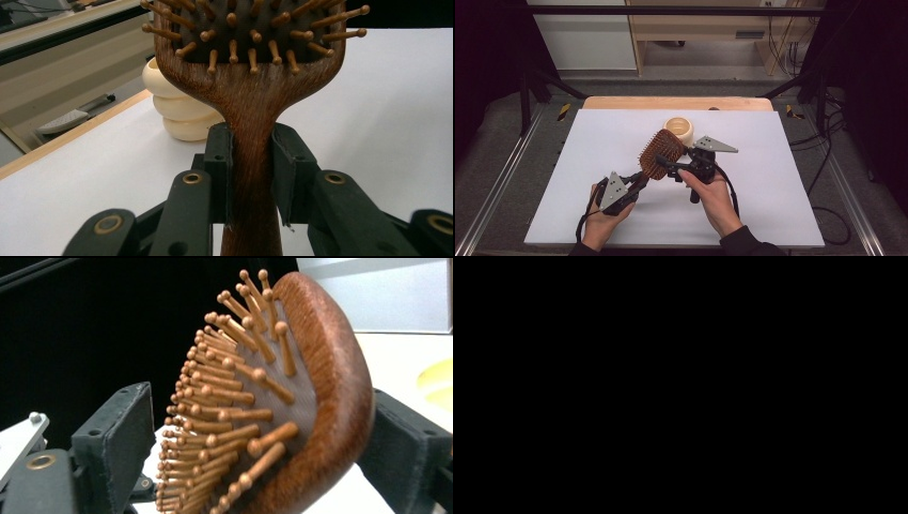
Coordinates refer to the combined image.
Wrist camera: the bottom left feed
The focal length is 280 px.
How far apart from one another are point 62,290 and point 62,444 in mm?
629

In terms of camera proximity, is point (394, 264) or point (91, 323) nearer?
point (91, 323)

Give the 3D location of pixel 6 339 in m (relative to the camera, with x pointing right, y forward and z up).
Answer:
(-0.783, 0.953, 0.167)

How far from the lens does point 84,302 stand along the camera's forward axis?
107.8cm

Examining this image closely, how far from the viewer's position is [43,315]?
0.999 meters

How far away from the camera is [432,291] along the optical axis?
1.203 meters

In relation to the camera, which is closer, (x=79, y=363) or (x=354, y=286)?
(x=79, y=363)

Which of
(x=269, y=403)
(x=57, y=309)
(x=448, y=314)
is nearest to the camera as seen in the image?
(x=269, y=403)

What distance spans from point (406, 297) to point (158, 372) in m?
1.226

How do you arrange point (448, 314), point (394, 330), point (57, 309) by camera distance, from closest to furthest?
point (57, 309)
point (448, 314)
point (394, 330)

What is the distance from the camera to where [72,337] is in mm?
1078

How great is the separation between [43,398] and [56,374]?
0.106 m

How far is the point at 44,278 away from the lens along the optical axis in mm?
975

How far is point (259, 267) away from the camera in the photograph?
1394 mm

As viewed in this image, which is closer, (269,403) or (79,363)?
(269,403)

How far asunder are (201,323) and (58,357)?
67.9cm

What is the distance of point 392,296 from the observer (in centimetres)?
131.0

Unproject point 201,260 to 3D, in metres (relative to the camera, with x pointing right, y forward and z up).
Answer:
(-0.127, 1.364, 0.630)

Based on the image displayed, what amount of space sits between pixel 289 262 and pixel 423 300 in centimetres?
62.8

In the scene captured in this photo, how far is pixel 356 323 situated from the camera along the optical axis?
153.0 centimetres

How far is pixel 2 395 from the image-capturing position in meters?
0.989

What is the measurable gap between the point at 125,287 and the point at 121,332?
19.0 cm

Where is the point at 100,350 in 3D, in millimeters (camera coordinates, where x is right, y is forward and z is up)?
(-538, 1154, 151)
